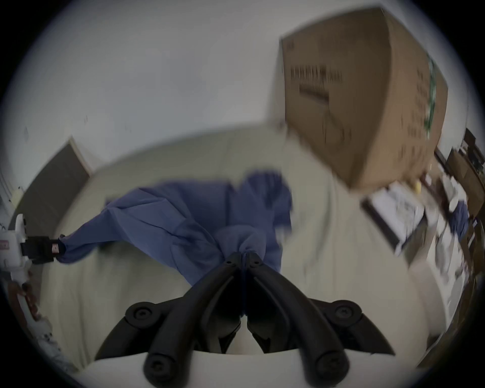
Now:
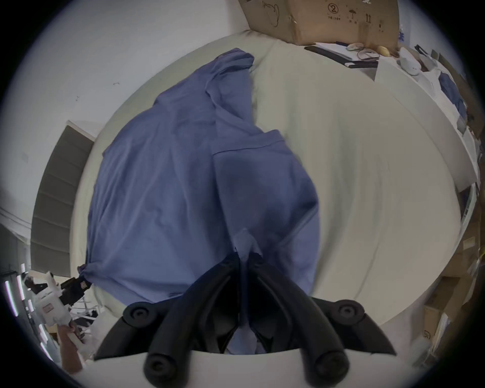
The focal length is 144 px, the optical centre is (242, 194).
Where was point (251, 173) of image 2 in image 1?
out of view
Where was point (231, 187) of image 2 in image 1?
out of view
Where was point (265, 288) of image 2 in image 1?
on the gripper
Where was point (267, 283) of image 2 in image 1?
on the gripper
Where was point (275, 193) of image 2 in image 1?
out of view
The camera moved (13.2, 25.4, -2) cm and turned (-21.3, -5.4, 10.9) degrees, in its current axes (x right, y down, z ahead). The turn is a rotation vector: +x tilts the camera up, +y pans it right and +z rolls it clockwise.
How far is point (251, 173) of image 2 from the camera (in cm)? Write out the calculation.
Match in image 1: out of view, so can't triangulate
Depth by eye ≈ 14.5 cm
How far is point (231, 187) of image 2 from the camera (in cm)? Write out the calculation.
Match in image 1: out of view, so can't triangulate
Depth by eye ≈ 14.5 cm
